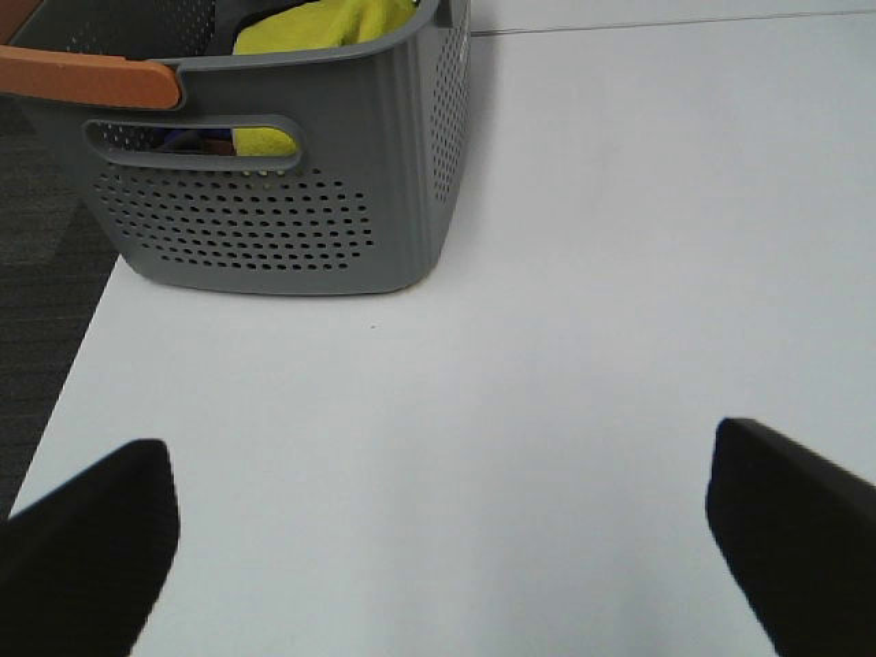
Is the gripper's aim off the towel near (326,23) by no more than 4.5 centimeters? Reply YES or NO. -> NO
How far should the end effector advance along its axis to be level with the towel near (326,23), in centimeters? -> Approx. 43.5 centimeters.
